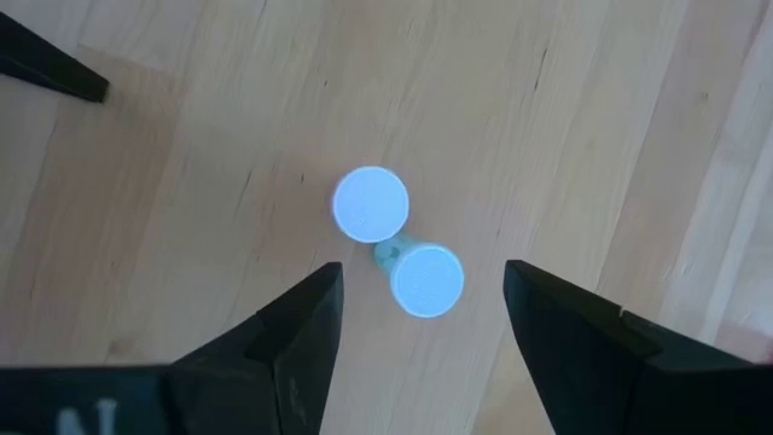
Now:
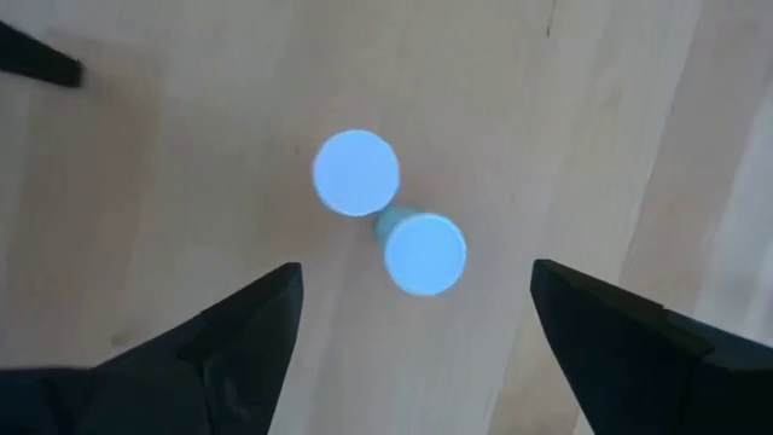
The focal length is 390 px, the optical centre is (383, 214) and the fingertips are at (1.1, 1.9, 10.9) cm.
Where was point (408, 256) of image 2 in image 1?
[414, 283]
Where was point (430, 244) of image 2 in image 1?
[434, 273]
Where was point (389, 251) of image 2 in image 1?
[395, 277]
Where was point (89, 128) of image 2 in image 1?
[109, 143]
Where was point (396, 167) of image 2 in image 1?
[407, 202]
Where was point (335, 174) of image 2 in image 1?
[353, 205]
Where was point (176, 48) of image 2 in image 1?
[201, 74]
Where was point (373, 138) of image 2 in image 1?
[388, 174]
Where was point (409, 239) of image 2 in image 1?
[415, 267]
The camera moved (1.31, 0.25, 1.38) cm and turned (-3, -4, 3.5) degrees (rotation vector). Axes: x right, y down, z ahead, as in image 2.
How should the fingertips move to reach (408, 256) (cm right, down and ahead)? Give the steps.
In image 1: (414, 283)
Lens distortion: small
With the camera's turn undone = (414, 283) rotated by (3, 4, -3.5) degrees = (445, 260)
Shift in x = 445 − 408 = 37 px
Pixels from centre = 445 − 383 = 62 px
Depth = (focal length × move right − pixels from centre × move ahead) ÷ shift = (390 × 1.31 − 62 × 1.38) ÷ 37 = (510.9 − 85.56) ÷ 37 = 425.34 ÷ 37 = 11.5 cm
Right of the camera = (x − centre x) × depth ÷ focal length = (408 − 383) × 11.5 ÷ 390 = 0.7 cm
Down from the camera = (y − centre y) × depth ÷ focal length = (256 − 214) × 11.5 ÷ 390 = 1.2 cm
Offset = (right, down, depth) − fingertips = (0.7, 1.2, 11.5) − (1.1, 1.9, 10.9) = (-0.4, -0.7, 0.6) cm
Would the fingertips close on that exact spot? maybe
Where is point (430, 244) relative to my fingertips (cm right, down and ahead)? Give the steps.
In image 1: (434, 273)
Lens distortion: small
With the camera's turn undone = (434, 273) rotated by (3, 4, -3.5) degrees = (464, 249)
Shift in x = 464 − 430 = 34 px
Pixels from centre = 464 − 383 = 81 px
Depth = (focal length × move right − pixels from centre × move ahead) ÷ shift = (390 × 1.31 − 81 × 1.38) ÷ 34 = (510.9 − 111.78) ÷ 34 = 399.12 ÷ 34 = 11.7 cm
Right of the camera = (x − centre x) × depth ÷ focal length = (430 − 383) × 11.7 ÷ 390 = 1.4 cm
Down from the camera = (y − centre y) × depth ÷ focal length = (244 − 214) × 11.7 ÷ 390 = 0.9 cm
Offset = (right, down, depth) − fingertips = (1.4, 0.9, 11.7) − (1.1, 1.9, 10.9) = (0.3, -1.0, 0.8) cm
Would the fingertips close on that exact spot? maybe
